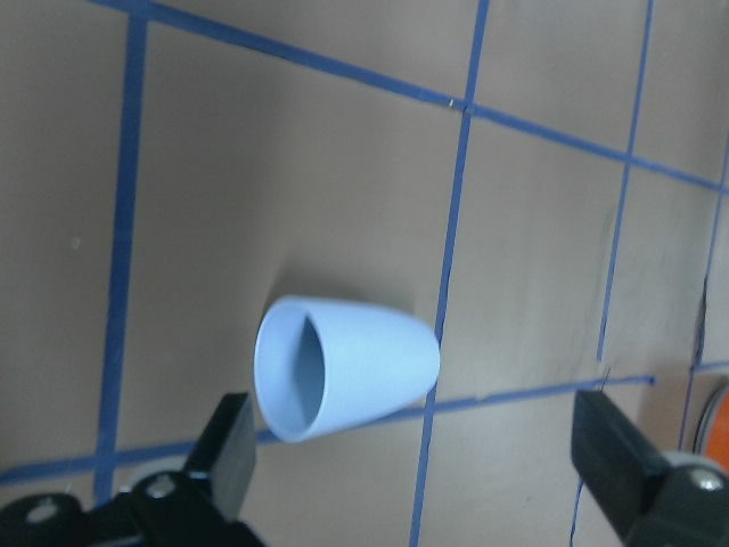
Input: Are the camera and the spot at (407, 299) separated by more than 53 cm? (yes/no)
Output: no
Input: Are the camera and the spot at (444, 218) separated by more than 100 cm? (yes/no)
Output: no
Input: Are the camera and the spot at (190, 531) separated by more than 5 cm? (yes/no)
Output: yes
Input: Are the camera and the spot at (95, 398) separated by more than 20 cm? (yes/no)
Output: yes
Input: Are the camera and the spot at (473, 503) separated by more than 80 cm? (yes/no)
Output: no
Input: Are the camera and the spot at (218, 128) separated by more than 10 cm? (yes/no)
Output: yes
